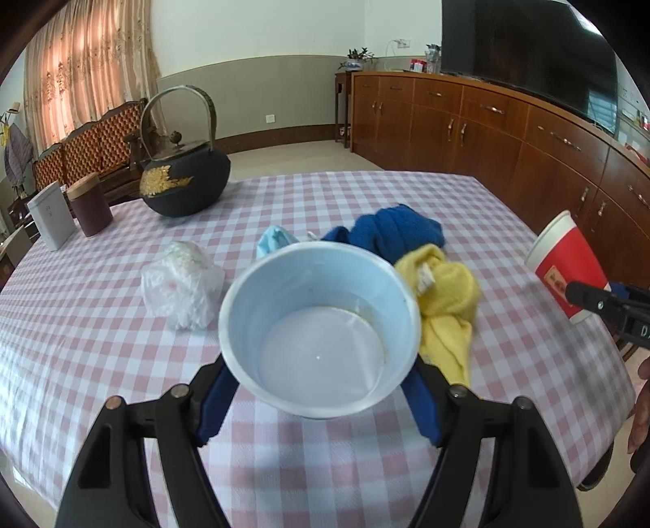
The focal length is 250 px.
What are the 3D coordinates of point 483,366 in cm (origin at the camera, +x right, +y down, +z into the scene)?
(12.3, 6.6, 14.6)

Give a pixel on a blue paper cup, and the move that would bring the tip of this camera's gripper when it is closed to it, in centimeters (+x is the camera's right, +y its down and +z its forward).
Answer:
[321,337], offset (0.2, -0.2, -0.1)

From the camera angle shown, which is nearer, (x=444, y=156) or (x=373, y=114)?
(x=444, y=156)

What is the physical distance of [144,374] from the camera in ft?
0.484

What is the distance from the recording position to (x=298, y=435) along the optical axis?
0.124 meters

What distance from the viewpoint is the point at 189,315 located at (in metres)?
0.162

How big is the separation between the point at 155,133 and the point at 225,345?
2.530 m

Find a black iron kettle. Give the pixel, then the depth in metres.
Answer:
[183, 182], 0.267 metres

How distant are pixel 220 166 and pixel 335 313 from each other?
28.5 centimetres

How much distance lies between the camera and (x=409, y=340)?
3.49 inches

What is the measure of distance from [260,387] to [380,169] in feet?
6.178

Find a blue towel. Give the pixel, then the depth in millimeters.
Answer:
(391, 235), 199 millimeters

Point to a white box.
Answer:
(51, 219)

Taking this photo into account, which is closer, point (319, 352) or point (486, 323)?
point (319, 352)

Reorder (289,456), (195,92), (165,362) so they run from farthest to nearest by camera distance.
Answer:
(195,92)
(165,362)
(289,456)

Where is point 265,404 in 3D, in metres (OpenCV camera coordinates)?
(-0.032, 0.080, 0.139)

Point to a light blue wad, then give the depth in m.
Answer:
(273, 241), 0.188 m

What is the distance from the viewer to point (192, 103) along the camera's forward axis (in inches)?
65.94

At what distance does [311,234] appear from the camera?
26.9cm

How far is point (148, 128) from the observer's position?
1.524 metres

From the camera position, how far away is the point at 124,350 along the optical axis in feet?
0.528

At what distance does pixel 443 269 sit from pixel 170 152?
0.358 m

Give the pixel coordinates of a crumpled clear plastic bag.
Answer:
[183, 284]
